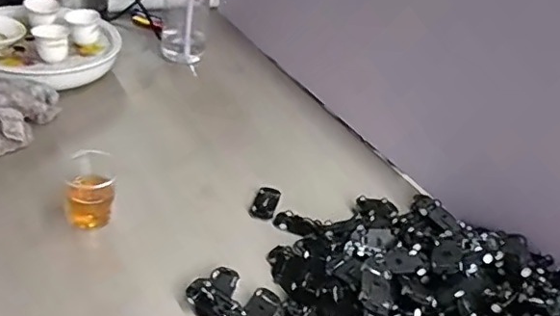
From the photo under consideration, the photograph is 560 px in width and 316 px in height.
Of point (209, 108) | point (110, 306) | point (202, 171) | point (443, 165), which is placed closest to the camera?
point (110, 306)

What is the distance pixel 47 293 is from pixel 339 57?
0.818 metres

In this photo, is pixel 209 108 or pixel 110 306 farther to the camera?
pixel 209 108

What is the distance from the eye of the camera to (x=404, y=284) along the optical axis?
1.819 ft

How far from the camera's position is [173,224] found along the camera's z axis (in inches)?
26.79

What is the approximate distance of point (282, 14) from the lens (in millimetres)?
1211

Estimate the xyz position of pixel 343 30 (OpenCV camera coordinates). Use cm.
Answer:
(13.2, -26.1, 119.2)

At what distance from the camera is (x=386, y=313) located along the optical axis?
0.523 metres

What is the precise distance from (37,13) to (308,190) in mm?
510

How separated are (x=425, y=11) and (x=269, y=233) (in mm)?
645

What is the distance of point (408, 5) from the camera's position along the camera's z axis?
1132 mm

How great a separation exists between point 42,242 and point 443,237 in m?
0.448

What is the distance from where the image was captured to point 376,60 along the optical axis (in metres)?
1.180

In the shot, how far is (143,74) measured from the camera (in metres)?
0.962

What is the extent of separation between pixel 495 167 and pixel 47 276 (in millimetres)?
904

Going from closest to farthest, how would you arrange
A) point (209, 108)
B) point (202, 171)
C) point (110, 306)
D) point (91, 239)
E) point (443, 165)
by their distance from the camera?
point (110, 306)
point (91, 239)
point (202, 171)
point (209, 108)
point (443, 165)

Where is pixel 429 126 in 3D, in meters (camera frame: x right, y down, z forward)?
(0.311, -0.063, 1.190)

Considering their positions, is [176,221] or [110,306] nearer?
[110,306]

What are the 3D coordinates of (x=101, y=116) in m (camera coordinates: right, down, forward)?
(-0.268, -0.062, 0.845)

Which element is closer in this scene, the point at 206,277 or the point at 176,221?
the point at 206,277

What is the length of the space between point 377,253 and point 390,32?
67.4 centimetres

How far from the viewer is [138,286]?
58.6 centimetres

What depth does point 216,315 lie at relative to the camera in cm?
56.4
